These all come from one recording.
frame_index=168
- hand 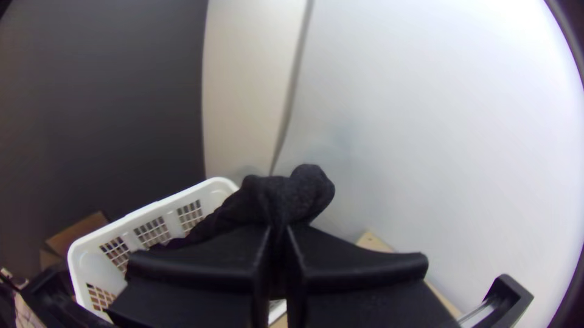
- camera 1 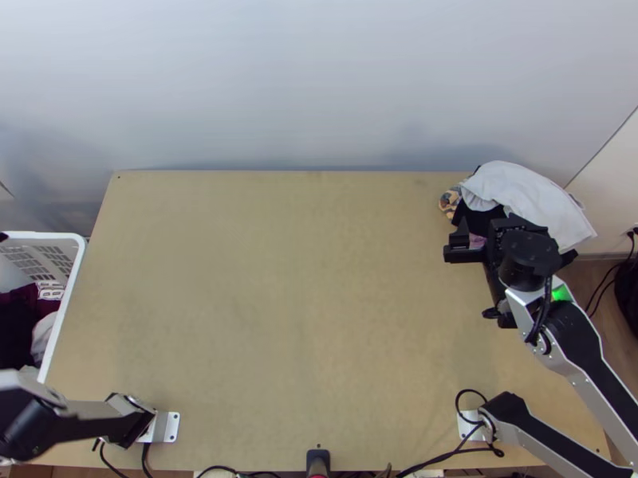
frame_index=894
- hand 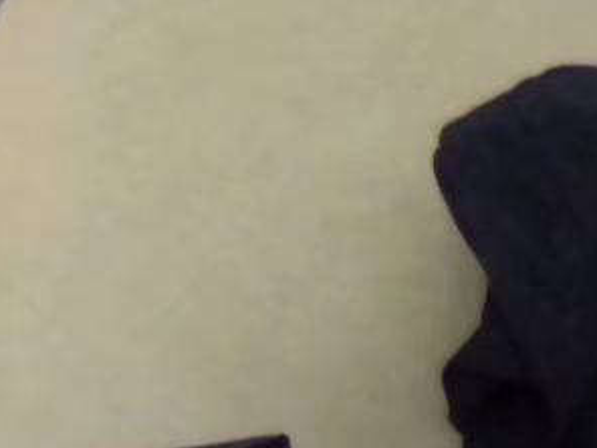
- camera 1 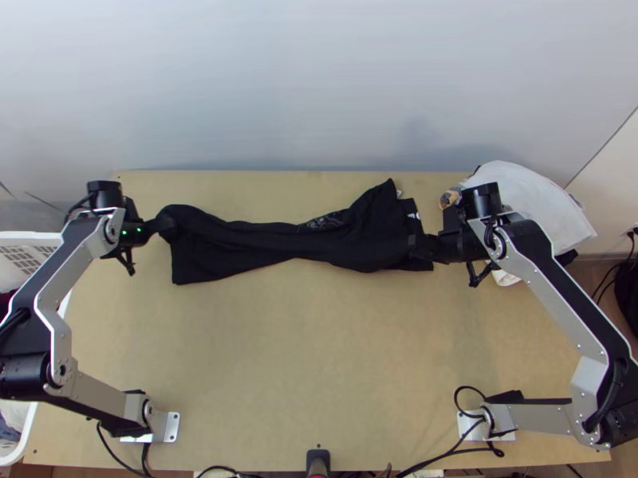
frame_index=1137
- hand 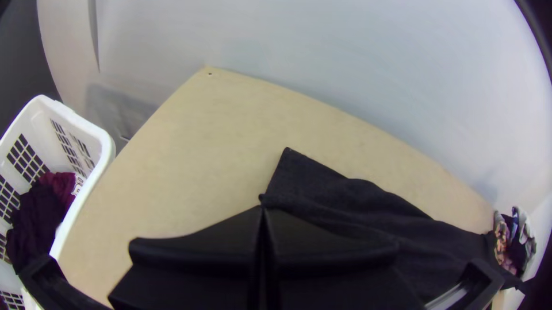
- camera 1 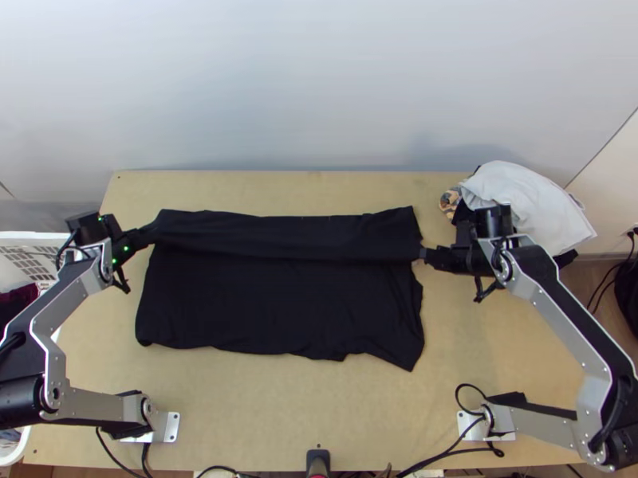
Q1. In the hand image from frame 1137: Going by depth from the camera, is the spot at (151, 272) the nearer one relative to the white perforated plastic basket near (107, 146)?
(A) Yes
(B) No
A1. A

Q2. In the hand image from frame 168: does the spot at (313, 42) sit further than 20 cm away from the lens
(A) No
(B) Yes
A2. B

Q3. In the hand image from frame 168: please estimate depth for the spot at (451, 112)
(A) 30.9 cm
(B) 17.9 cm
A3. A

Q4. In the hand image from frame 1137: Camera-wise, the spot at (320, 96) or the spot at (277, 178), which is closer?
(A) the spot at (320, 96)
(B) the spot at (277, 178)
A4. B

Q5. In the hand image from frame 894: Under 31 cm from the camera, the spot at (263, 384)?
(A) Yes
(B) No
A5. A

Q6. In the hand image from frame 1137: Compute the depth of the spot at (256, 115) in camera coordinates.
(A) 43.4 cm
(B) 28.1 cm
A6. B

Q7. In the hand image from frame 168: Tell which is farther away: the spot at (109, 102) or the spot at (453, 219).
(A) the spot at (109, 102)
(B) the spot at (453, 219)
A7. A

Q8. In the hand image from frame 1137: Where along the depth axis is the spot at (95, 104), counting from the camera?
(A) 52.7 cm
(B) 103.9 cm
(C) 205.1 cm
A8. A

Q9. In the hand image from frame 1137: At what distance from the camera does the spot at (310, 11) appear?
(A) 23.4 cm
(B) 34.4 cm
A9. A

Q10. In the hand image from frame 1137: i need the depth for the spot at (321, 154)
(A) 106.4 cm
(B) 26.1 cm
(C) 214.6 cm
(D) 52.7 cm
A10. B

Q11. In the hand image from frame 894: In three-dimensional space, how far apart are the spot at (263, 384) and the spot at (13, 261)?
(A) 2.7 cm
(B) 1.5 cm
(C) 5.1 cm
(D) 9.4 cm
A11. D

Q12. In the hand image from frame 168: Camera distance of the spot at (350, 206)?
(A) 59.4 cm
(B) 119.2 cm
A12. A

